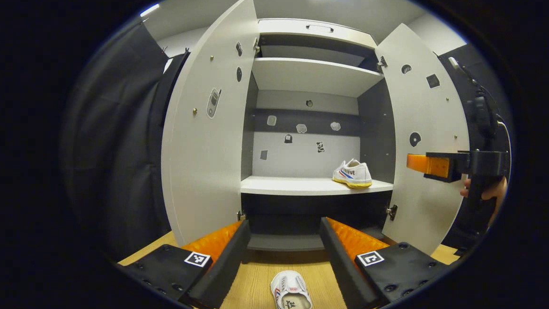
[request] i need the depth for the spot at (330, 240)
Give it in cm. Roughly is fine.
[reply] Approx. 10 cm
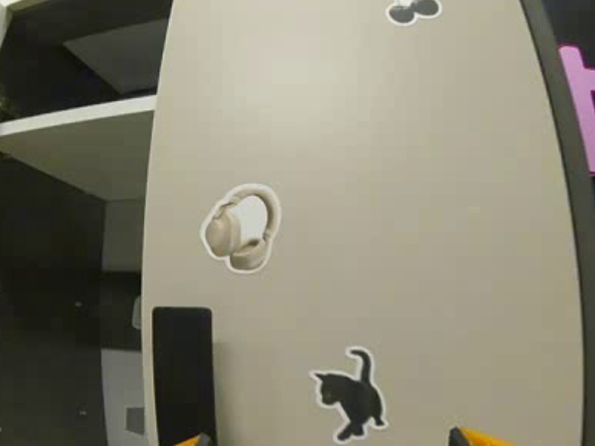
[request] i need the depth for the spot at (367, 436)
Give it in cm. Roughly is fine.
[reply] Approx. 24 cm
